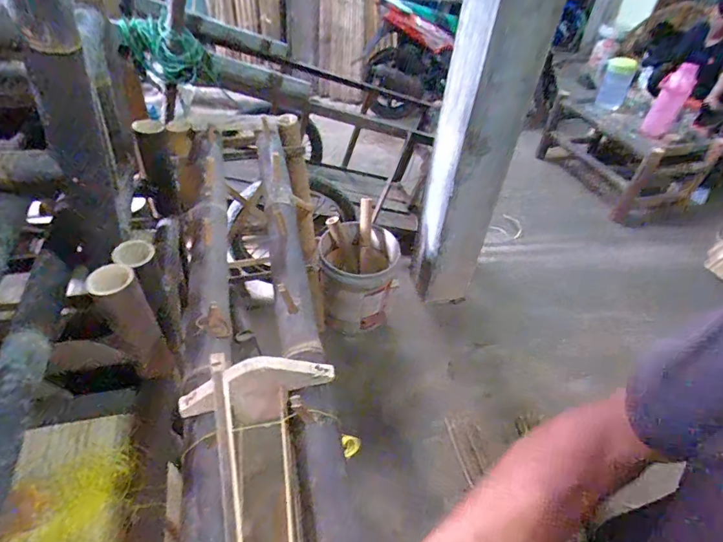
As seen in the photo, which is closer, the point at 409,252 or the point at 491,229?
the point at 409,252

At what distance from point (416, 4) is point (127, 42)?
1.74m

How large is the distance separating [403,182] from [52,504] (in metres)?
1.84

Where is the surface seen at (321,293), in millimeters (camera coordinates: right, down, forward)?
(-156, 86, 1620)

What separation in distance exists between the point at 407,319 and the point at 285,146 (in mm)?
993

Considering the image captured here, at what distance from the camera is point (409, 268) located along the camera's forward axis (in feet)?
6.30

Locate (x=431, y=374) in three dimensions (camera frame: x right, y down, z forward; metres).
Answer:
(0.294, 0.434, 1.755)

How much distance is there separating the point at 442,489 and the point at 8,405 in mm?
1161

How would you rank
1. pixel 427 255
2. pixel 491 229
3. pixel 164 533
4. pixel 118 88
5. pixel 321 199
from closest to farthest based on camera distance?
1. pixel 164 533
2. pixel 118 88
3. pixel 321 199
4. pixel 427 255
5. pixel 491 229

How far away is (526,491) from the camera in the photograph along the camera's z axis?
0.33 meters

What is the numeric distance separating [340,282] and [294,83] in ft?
2.31

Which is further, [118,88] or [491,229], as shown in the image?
[491,229]

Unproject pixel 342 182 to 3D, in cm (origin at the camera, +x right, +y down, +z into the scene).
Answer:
(-11.1, -51.2, 243.4)

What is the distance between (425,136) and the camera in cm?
177.2

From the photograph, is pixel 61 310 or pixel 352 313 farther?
pixel 352 313

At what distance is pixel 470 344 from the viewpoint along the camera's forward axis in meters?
1.78

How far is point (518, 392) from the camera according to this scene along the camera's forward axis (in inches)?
69.83

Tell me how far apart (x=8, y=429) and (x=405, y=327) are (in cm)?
137.7

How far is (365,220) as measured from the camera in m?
1.63

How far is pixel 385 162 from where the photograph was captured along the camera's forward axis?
2853mm

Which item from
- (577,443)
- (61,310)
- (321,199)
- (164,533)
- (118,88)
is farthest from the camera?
(321,199)

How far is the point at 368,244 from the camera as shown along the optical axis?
66.14 inches

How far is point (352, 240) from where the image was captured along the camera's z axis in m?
1.66
